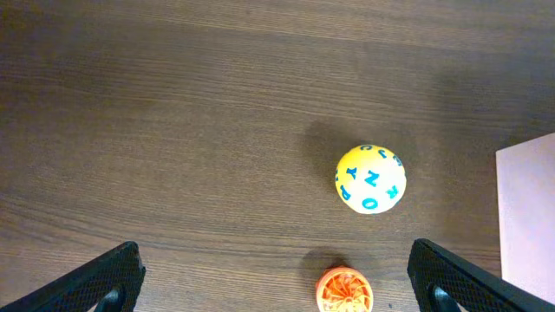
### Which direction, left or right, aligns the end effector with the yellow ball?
right

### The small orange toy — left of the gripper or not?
No.

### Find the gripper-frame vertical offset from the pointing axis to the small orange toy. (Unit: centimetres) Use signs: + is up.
-15.2

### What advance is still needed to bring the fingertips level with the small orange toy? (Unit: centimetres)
10.7

